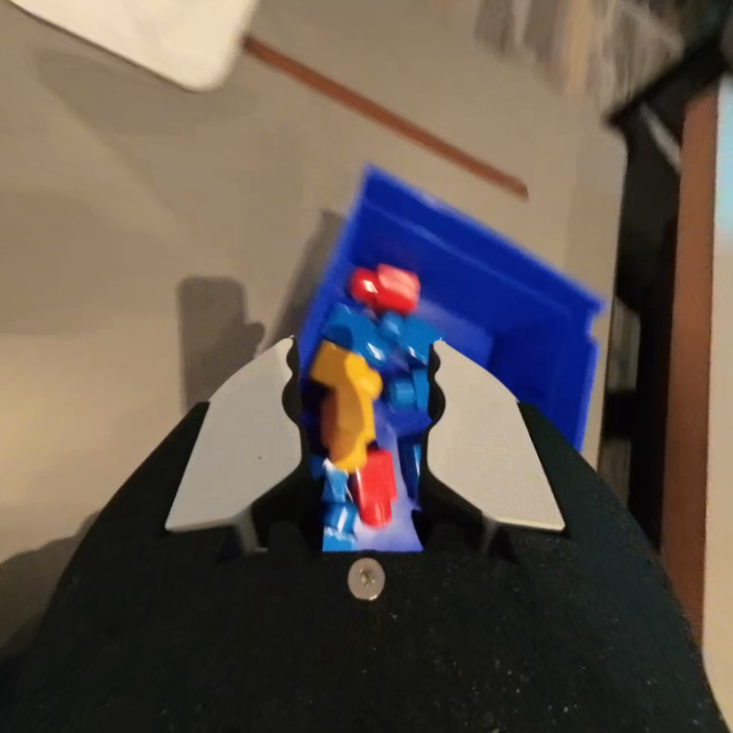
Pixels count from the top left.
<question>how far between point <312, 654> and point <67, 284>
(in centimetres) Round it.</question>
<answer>roughly 30 centimetres</answer>
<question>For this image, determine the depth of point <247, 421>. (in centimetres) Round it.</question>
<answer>roughly 8 centimetres</answer>
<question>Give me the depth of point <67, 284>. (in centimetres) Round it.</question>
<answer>roughly 23 centimetres</answer>
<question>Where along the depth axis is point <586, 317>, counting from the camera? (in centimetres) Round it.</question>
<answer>roughly 25 centimetres</answer>
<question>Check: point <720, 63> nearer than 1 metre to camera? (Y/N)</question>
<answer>Y</answer>
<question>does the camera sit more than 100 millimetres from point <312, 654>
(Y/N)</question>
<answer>N</answer>
